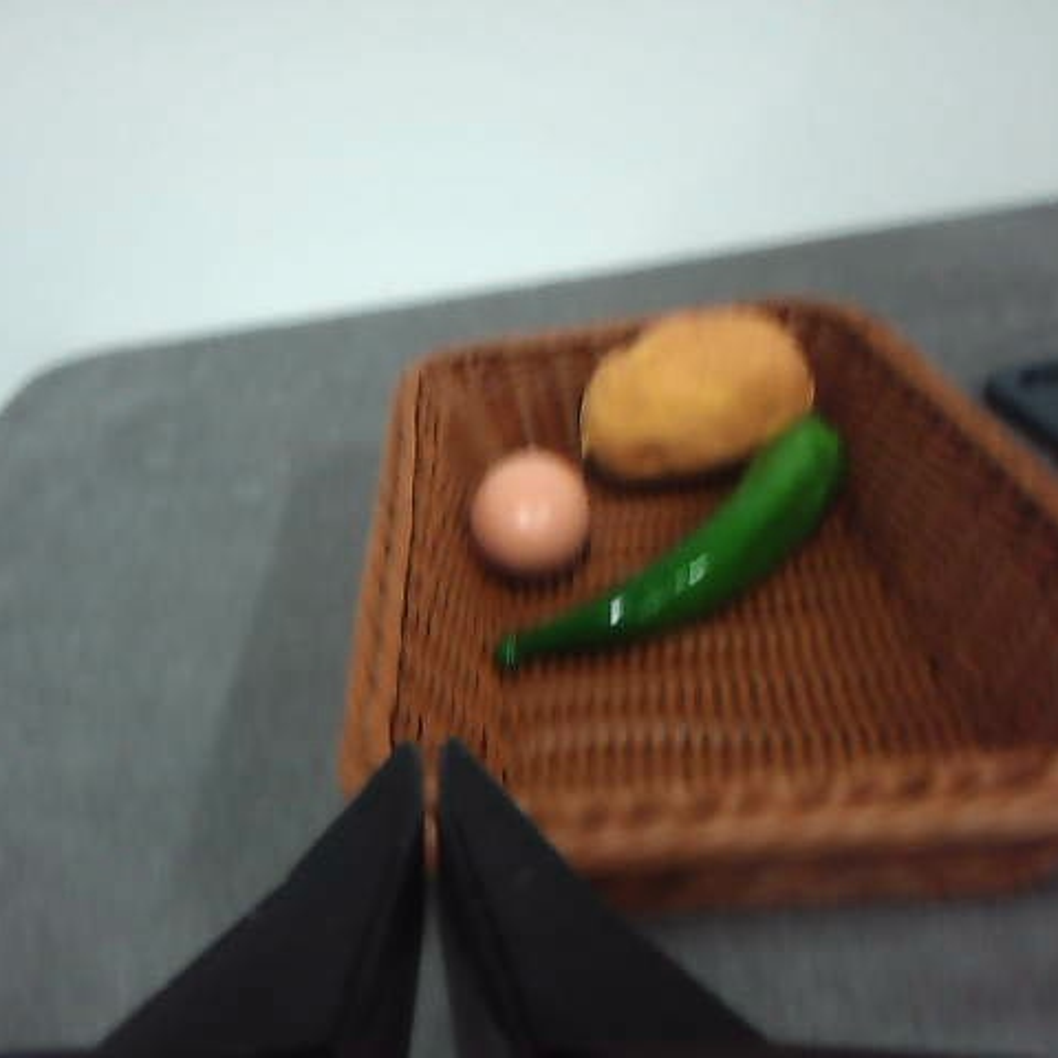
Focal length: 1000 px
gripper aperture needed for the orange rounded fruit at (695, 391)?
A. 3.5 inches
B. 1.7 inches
A
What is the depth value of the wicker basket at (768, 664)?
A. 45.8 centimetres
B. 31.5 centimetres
B
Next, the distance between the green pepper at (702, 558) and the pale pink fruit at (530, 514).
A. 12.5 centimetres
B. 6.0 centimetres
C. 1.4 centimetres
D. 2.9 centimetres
B
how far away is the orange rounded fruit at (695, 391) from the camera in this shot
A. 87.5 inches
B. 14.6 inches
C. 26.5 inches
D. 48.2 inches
B
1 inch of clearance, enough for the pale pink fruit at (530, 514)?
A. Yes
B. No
B
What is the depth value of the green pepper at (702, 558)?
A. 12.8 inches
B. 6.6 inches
A
